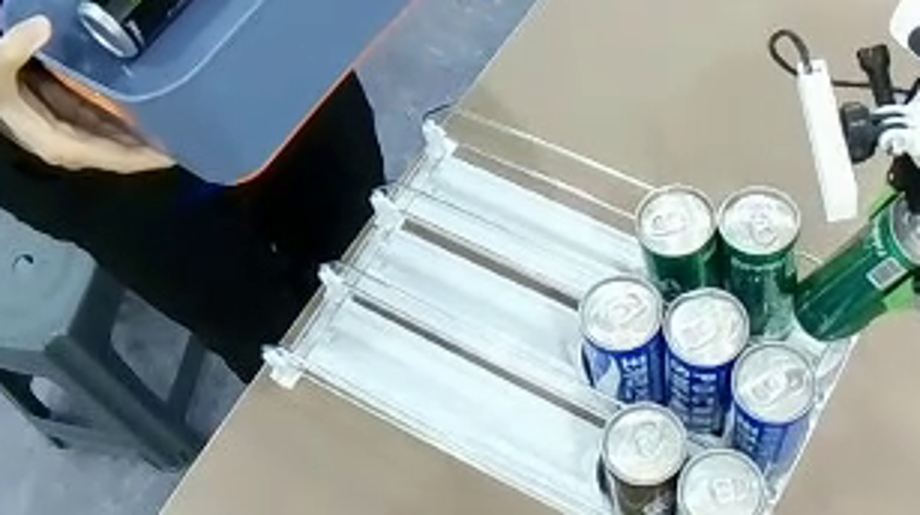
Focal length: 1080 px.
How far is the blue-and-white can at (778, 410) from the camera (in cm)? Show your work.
Real size: about 4.8 cm
Opposite edges: (732, 410), (813, 410)
Size in the image = 813 - 732 = 81 px
Depth = focal length * real size / size in the image = 1080 * 4.8 / 81 = 64.0 cm
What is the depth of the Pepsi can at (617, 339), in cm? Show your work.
Real size: about 4.7 cm
Opposite edges: (582, 339), (660, 339)
Size in the image = 660 - 582 = 78 px
Depth = focal length * real size / size in the image = 1080 * 4.7 / 78 = 65.1 cm
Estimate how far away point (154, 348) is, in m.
1.810
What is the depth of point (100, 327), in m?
1.485
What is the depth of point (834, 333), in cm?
67.8
